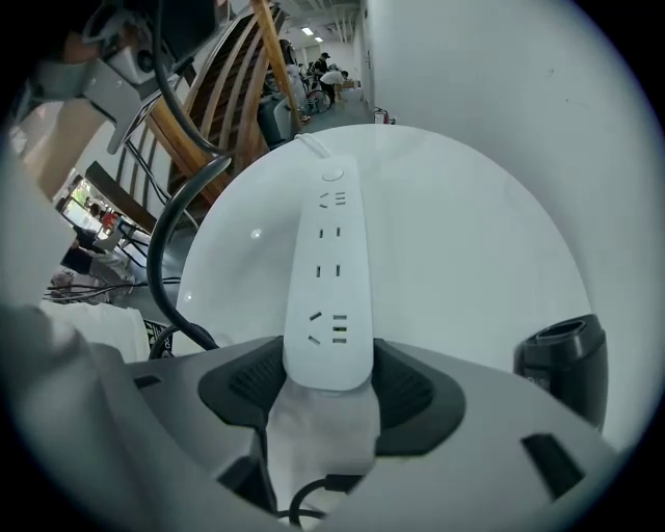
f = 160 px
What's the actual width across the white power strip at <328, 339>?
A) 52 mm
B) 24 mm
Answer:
A
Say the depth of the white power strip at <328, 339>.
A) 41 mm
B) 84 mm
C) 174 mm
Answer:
B
